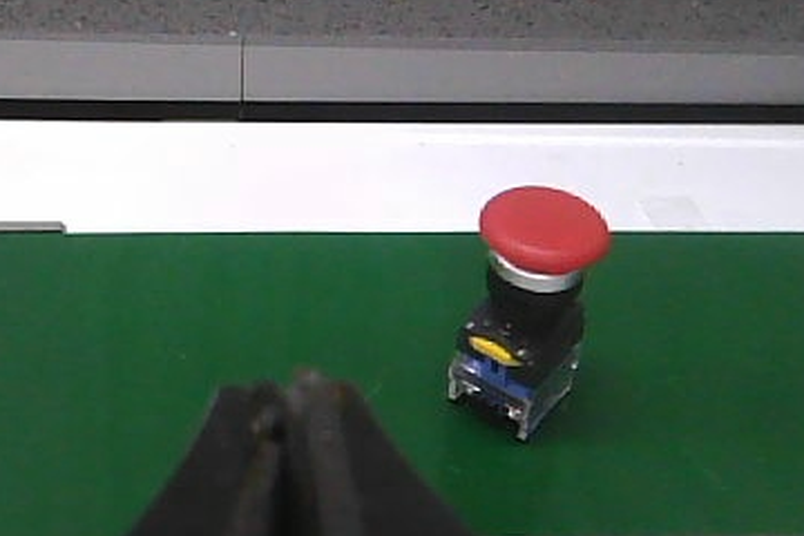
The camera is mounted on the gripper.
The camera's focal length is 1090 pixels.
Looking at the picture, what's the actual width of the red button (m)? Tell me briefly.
Close to 0.04 m.
